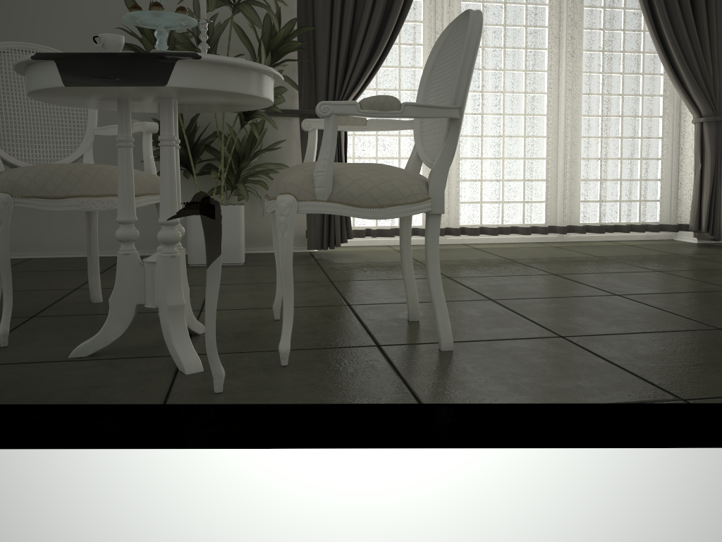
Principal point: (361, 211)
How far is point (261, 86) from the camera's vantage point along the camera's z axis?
1.72 m

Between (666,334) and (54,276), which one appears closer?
(666,334)

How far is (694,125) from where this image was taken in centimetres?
469

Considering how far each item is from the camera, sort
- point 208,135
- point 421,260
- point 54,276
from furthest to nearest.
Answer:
point 208,135
point 421,260
point 54,276

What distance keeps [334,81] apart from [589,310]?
7.50 feet

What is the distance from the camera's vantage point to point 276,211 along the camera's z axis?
1.74m

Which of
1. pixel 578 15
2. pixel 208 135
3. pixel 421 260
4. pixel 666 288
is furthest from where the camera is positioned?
pixel 578 15

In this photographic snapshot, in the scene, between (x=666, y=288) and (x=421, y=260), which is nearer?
(x=666, y=288)

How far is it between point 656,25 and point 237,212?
325 cm

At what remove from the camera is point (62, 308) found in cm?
250

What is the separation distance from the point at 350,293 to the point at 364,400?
4.34ft

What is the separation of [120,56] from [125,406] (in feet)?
3.06

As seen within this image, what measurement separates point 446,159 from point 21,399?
128 cm

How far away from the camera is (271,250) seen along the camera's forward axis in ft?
14.1

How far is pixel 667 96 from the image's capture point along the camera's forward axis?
4.63 m

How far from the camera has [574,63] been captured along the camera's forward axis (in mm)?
4568

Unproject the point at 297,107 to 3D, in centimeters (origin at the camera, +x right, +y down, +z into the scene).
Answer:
(-44, -72, 427)

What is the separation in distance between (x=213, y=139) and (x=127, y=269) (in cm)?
200

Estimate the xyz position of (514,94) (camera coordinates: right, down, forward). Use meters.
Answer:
(1.10, -0.84, 4.46)

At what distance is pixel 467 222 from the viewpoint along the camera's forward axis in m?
4.47

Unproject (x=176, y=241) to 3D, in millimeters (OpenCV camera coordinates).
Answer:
(-523, 84, 1766)

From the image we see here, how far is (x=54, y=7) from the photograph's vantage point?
3.98 m

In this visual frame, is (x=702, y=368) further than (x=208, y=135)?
No
